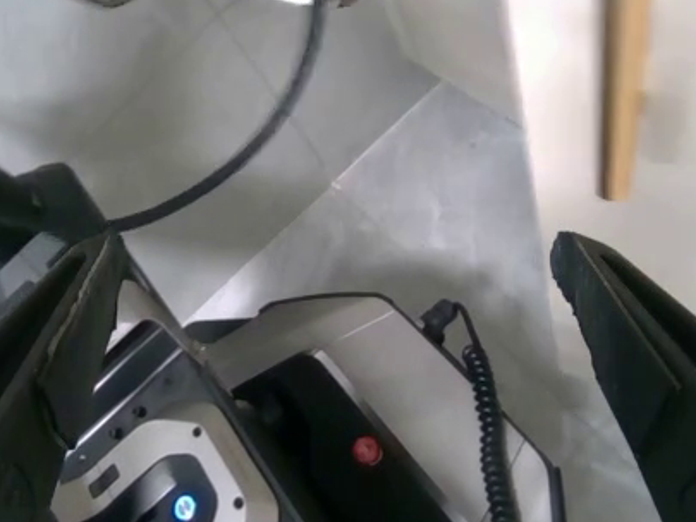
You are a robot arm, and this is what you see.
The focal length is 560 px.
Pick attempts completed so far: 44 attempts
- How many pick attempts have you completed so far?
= I have completed 44 pick attempts so far.
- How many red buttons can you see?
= One red button
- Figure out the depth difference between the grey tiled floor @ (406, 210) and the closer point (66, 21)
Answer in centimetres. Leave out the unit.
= 31.2
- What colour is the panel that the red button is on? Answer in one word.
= Black
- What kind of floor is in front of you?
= It is a pale grey tiled floor.
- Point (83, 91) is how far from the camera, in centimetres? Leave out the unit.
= 63.5
